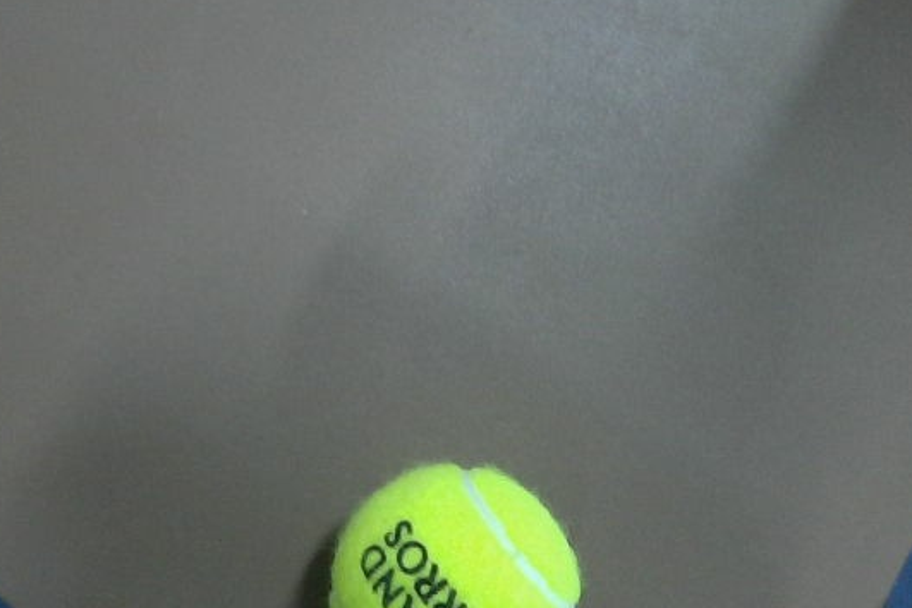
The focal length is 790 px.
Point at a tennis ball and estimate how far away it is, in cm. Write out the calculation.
Position in the image: (457, 586)
Opposite edges: (332, 577), (579, 577)
Span in the image = 579 - 332 = 247 px
Real span: about 6.6 cm
Depth = focal length * real span / span in the image = 790 * 6.6 / 247 = 21.1 cm
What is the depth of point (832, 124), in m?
0.282
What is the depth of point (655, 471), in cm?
26.3
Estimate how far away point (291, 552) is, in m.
0.254
